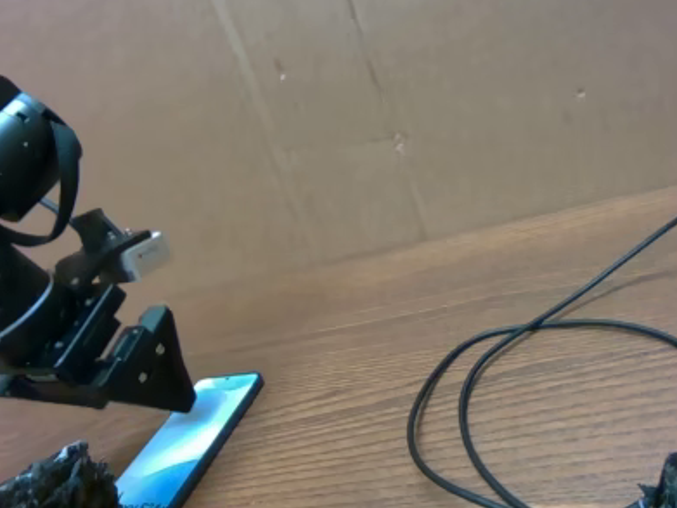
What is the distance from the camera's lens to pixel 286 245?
709 millimetres

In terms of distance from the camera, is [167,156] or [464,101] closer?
[464,101]

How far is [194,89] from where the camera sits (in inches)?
25.77

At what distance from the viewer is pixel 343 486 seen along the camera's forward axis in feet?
1.145

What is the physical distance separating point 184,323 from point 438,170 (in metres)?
0.355

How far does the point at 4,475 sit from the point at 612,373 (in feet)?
1.757

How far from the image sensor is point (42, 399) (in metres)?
0.410

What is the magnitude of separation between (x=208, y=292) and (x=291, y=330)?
0.236m

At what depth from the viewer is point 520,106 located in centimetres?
55.1

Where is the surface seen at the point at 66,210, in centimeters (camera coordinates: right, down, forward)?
(-17.0, -2.7, 36.9)

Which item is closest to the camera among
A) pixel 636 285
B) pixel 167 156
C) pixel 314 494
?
pixel 314 494

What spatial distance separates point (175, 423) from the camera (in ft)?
1.576

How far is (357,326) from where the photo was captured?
52.5 centimetres

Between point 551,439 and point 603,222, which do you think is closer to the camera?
point 551,439

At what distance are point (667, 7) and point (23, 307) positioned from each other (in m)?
0.551

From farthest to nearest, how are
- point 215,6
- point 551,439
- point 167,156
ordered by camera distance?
point 167,156
point 215,6
point 551,439

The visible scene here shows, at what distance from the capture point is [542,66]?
1.734 ft

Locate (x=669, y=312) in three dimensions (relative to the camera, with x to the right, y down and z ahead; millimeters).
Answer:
(228, 40, 367)

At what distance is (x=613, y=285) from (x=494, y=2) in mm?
285

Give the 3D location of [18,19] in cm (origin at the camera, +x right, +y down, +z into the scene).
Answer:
(-36.9, -27.1, 68.9)

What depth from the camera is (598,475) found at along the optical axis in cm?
27.9

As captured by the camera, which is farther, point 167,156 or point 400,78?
point 167,156

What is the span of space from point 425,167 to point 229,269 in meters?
0.300
